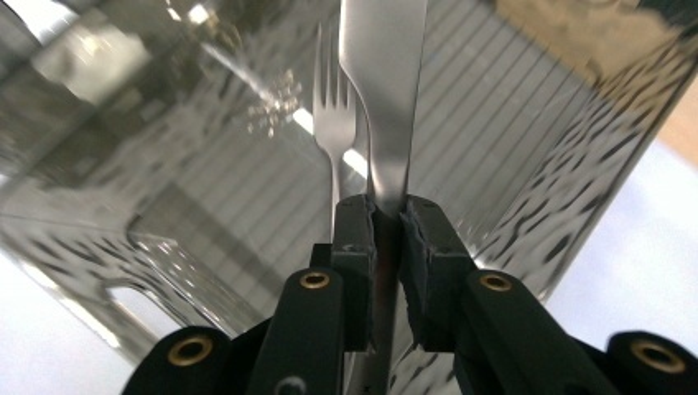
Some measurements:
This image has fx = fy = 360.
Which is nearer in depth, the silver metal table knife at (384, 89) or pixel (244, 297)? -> the silver metal table knife at (384, 89)
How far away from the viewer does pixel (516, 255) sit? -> 0.158 m
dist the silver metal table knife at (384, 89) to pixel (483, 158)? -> 0.137 m
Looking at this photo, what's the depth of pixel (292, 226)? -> 0.189 m
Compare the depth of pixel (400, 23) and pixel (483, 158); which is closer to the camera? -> pixel (400, 23)
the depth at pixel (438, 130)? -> 0.207 m
